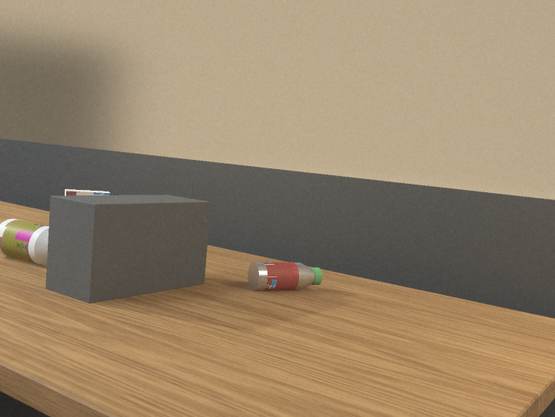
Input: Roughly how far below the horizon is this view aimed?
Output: 5 degrees
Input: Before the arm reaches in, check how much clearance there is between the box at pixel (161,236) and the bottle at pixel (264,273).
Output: 0.07 meters
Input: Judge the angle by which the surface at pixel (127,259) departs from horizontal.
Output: 90 degrees
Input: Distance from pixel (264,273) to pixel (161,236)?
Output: 0.18 meters
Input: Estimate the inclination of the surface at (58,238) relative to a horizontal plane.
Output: 90 degrees
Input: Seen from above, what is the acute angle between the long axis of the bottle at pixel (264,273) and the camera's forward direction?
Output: 65 degrees
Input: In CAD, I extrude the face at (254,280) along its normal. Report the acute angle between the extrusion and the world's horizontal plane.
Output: 1 degree
